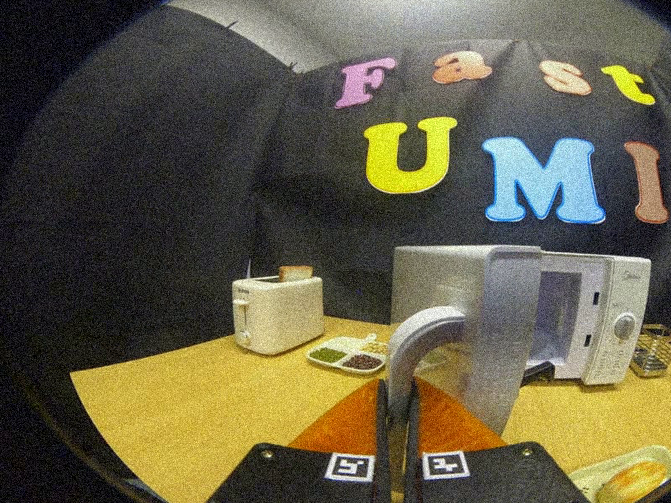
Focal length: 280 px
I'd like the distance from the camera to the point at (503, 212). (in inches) 24.4 in
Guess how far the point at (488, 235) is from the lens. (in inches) 25.3 in
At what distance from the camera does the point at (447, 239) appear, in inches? 27.8 in
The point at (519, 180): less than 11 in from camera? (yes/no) No
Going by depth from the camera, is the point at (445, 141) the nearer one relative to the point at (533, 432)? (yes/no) No
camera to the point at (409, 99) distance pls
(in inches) 32.0 in
